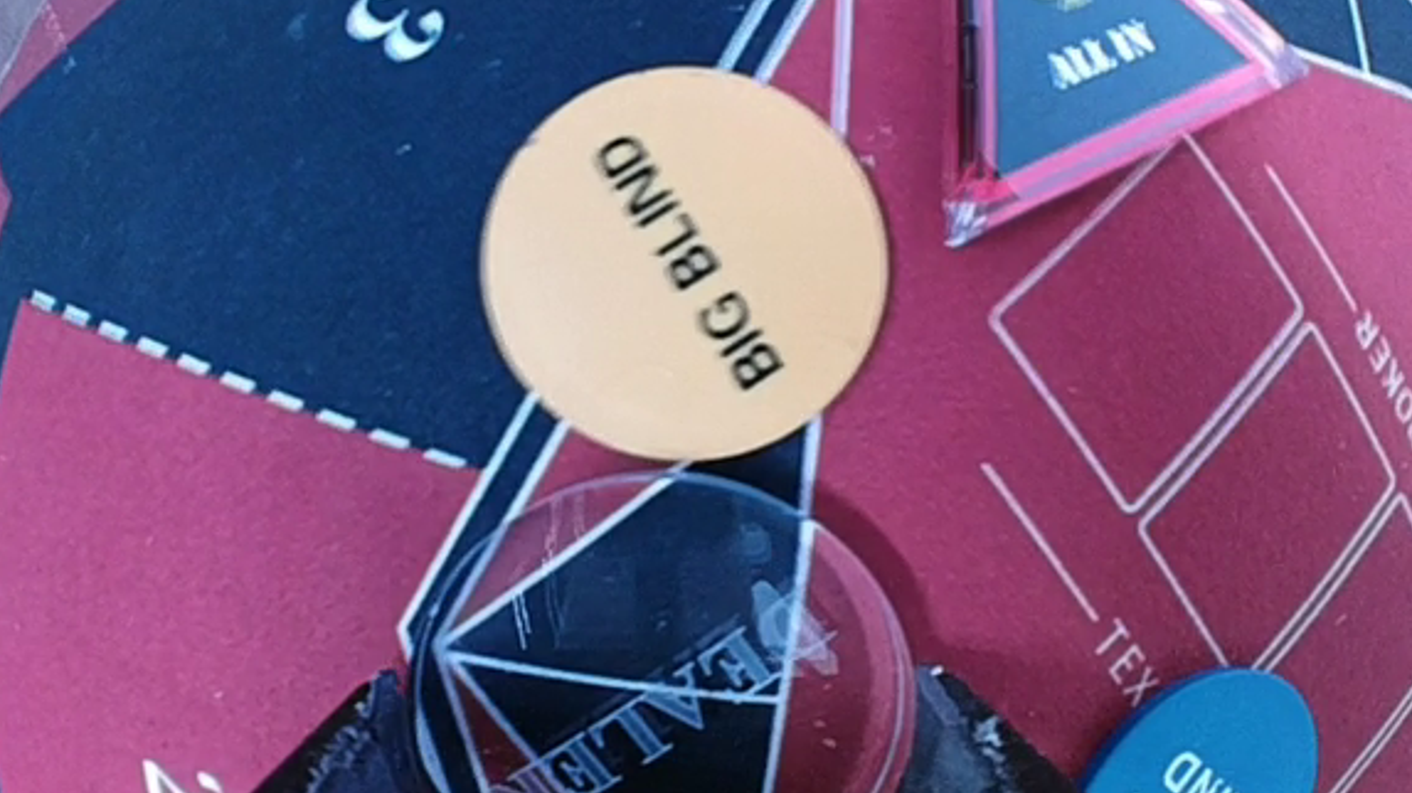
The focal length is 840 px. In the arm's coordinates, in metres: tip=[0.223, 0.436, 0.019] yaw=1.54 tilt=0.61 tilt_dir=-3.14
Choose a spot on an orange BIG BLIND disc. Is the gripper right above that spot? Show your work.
Orange BIG BLIND disc: at (683, 262)
Spot straight below the gripper: (659, 726)
Offset right in the image ≈ 0.003 m
Offset up in the image ≈ 0.057 m
Image right, in the arm's axes = (cos(yaw), sin(yaw)) = (cos(1.54), sin(1.54)) = (0.031, 1.000)
Image up, in the arm's axes = (-sin(yaw), cos(yaw)) = (-1.000, 0.031)
Move = offset right * image right + offset up * image up = 0.003 * (0.031, 1.000) + 0.057 * (-1.000, 0.031) = (-0.057, 0.005) m
New position = tip + move = (0.223, 0.436) + (-0.057, 0.005) = (0.166, 0.441) m
Distance to move = sqrt((-0.057)^2 + 0.005^2) = 0.057 m
Lined up (within 0.02 m)? 0.057 >= 0.02, so no
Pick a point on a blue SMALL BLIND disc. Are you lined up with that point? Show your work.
Blue SMALL BLIND disc: at (1201, 779)
Spot straight below the gripper: (659, 726)
Offset right in the image ≈ 0.079 m
Offset up in the image ≈ -0.020 m
Image right, in the arm's axes = (cos(yaw), sin(yaw)) = (cos(1.54), sin(1.54)) = (0.031, 1.000)
Image up, in the arm's axes = (-sin(yaw), cos(yaw)) = (-1.000, 0.031)
Move = offset right * image right + offset up * image up = 0.079 * (0.031, 1.000) + (-0.020) * (-1.000, 0.031) = (0.022, 0.078) m
New position = tip + move = (0.223, 0.436) + (0.022, 0.078) = (0.245, 0.514) m
Distance to move = sqrt(0.022^2 + 0.078^2) = 0.081 m
Lined up (within 0.02 m)? 0.081 >= 0.02, so no
